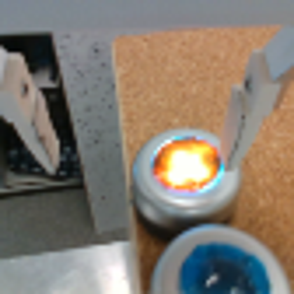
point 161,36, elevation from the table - 0 millimeters
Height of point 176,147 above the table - 42 millimeters
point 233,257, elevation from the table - 43 millimeters
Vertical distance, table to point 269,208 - 0 millimeters
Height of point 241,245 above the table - 38 millimeters
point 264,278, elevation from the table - 44 millimeters
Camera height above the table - 212 millimeters
